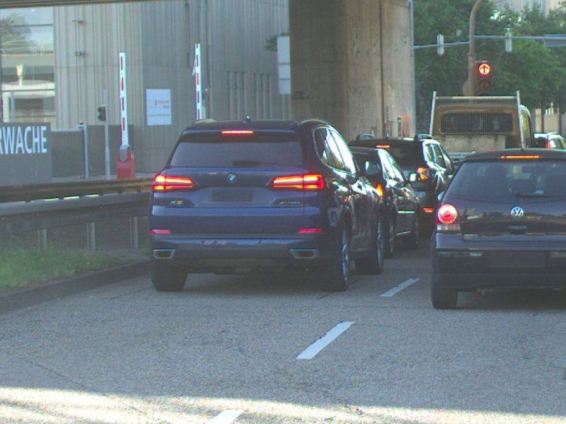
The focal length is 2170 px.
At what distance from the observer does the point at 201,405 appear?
12.3 meters

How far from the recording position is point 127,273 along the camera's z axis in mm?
23508

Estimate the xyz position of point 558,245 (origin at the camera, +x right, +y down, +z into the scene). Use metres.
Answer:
(2.39, 0.29, 18.81)

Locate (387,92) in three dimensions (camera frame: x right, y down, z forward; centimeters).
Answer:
(229, -262, 4758)

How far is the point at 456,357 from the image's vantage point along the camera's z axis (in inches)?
591

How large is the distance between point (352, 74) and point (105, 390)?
32515 millimetres

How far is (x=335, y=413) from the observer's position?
1205 centimetres

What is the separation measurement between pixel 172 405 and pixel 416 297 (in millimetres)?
8094

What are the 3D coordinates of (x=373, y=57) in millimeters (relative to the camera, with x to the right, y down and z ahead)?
(1917, -3278, 46154)

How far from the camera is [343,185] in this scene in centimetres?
2134

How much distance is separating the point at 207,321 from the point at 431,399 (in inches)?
218

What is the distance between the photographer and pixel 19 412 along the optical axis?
11977 millimetres

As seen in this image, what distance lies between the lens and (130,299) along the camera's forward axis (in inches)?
802

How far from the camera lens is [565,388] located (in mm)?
13091

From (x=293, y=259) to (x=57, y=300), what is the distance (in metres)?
2.41

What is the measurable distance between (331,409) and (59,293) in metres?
9.09

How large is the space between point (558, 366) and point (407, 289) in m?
7.15

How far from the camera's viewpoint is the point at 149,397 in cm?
1272
